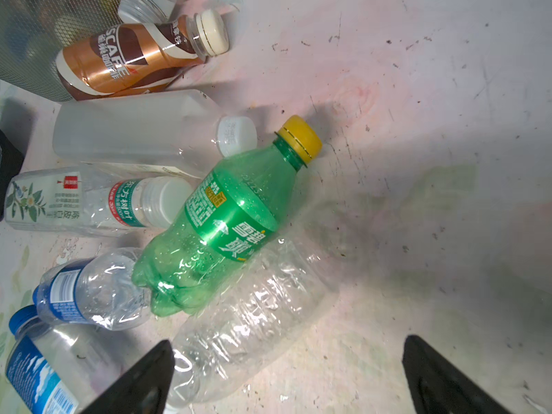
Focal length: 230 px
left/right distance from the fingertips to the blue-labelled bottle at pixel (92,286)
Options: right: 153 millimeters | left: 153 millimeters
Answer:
left: 153 millimeters
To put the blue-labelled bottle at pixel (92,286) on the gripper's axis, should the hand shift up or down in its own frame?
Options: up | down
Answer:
down
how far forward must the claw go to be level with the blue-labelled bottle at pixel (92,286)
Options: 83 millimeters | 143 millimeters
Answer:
83 millimeters
